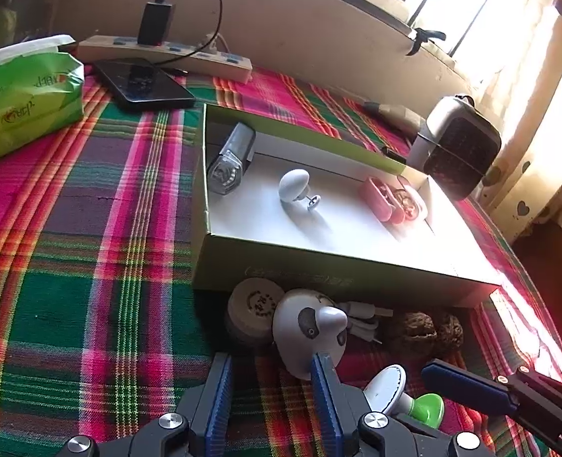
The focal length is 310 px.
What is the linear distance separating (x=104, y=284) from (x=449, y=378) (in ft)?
0.587

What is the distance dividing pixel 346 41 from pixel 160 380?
64.8 cm

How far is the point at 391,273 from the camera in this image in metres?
0.161

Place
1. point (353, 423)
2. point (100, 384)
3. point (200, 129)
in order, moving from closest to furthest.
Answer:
point (353, 423) < point (100, 384) < point (200, 129)

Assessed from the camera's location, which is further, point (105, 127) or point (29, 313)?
point (105, 127)

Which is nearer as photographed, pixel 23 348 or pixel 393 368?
pixel 23 348

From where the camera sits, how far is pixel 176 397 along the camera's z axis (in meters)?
0.103

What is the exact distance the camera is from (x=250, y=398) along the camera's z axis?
0.115m

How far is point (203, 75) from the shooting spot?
380mm

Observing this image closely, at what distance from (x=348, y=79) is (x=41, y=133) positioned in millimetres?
585

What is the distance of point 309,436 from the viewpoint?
11.0 cm

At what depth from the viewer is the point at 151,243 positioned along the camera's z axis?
0.499 ft

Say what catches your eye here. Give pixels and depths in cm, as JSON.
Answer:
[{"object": "panda gadget", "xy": [310, 331], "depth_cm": 12.2}]

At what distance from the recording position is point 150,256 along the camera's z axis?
0.146 m

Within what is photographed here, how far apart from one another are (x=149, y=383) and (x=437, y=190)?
0.310 meters

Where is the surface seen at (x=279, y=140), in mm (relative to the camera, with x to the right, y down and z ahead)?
(-1, -74, 254)

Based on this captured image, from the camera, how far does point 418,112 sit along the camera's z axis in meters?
0.675

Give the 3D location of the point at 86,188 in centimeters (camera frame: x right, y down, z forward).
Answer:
(-11.7, -2.9, 16.2)
